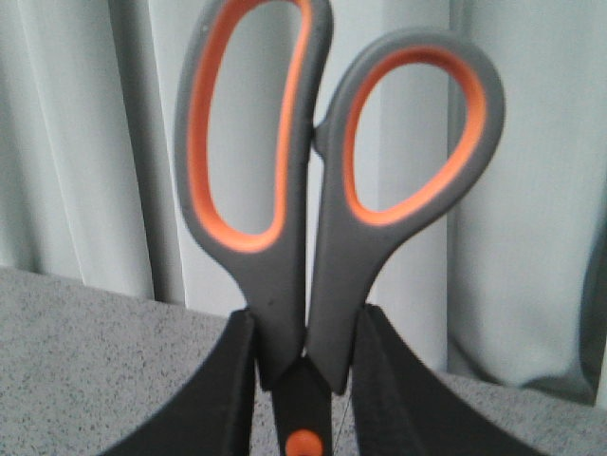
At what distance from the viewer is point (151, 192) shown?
1.452 ft

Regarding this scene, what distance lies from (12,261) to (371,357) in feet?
1.795

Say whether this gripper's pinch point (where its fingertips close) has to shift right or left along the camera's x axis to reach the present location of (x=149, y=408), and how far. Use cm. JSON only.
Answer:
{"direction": "left", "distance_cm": 11.7}

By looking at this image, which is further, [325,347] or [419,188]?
[419,188]

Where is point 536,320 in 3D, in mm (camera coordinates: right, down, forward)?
(190, 85, 389)

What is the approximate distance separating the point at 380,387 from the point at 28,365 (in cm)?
39.5

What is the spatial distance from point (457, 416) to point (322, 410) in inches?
2.33

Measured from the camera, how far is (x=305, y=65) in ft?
0.349

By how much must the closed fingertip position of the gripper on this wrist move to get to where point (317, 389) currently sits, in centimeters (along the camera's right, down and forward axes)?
(0.2, 1.2, 0.2)

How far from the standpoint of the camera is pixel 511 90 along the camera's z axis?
0.331 m

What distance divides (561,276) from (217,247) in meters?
0.334

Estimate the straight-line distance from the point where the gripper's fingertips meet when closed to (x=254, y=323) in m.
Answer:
0.019

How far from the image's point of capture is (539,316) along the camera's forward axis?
386mm

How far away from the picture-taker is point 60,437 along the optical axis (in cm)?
32.0

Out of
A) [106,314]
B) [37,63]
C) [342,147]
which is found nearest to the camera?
[342,147]

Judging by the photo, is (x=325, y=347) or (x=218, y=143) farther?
(x=218, y=143)

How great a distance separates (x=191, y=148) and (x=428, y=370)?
73mm

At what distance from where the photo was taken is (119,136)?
410 millimetres

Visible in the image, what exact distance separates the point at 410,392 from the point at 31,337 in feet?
1.418

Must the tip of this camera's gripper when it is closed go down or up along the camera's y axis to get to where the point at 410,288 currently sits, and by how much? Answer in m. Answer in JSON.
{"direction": "down", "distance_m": 0.025}

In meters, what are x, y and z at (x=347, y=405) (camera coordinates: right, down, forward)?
(0.031, 0.142, 0.356)

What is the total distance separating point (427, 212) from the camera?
10.9 centimetres

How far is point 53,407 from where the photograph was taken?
0.344 metres

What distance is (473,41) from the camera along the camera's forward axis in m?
0.330

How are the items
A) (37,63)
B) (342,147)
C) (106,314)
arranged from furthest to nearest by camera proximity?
(106,314) → (37,63) → (342,147)

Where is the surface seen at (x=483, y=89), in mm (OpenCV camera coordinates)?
(39, -29, 105)

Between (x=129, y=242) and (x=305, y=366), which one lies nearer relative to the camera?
(x=305, y=366)
